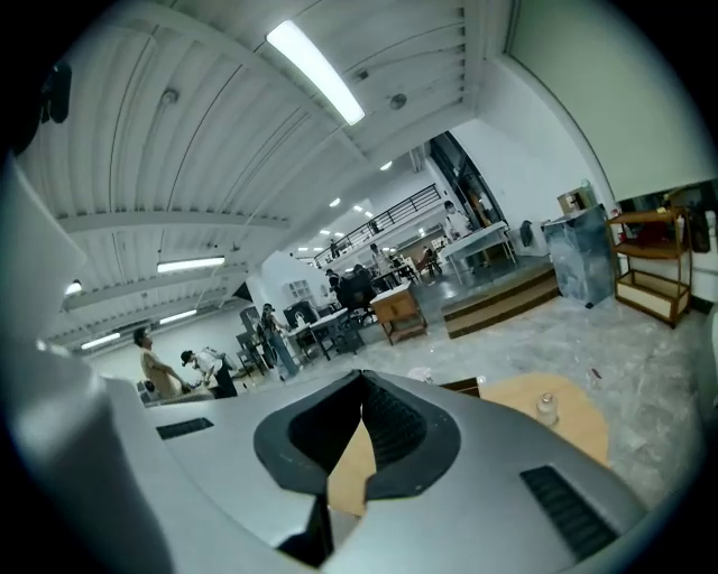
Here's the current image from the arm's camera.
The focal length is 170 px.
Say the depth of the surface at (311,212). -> 2.93 metres.
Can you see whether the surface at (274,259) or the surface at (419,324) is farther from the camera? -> The surface at (274,259).
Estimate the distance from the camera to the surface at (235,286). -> 4.02 metres.
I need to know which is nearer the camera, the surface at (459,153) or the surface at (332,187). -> The surface at (332,187).
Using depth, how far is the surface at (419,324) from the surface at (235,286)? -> 4.68 metres.
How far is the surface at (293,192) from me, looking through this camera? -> 2.44 metres.
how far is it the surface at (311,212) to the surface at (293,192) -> 0.55 metres.
